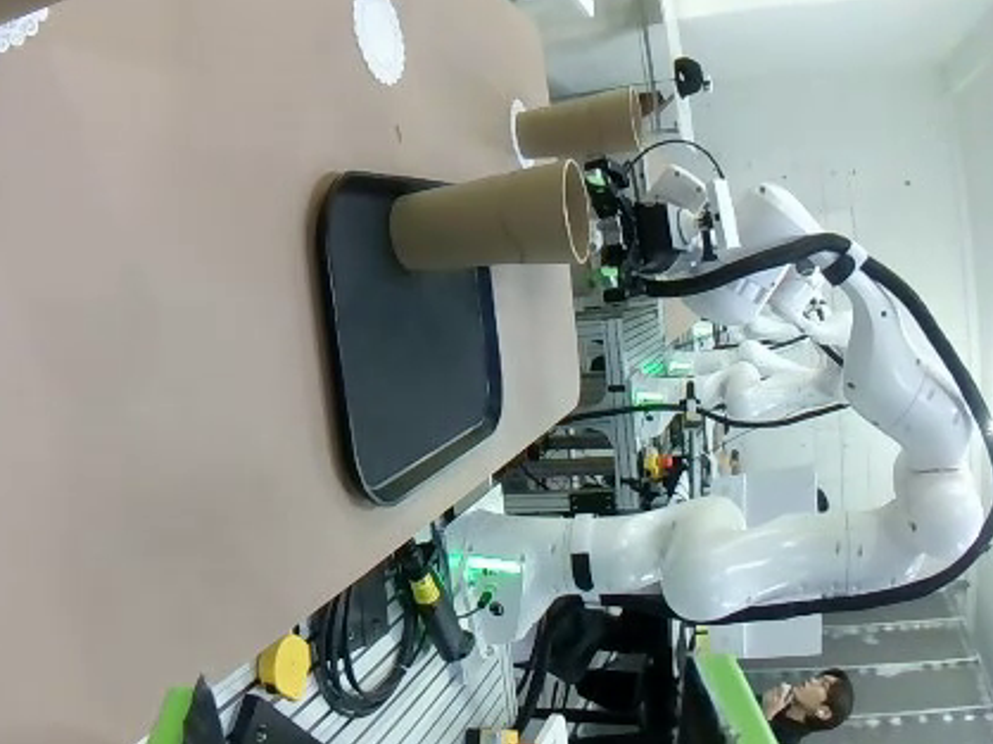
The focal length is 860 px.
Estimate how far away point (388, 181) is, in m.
0.702
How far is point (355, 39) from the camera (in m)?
0.684
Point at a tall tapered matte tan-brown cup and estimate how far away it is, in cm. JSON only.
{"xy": [519, 217], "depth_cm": 67.2}
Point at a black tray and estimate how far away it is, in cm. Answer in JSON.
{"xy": [412, 341], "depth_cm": 75.6}
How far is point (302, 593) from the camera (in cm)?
57.6
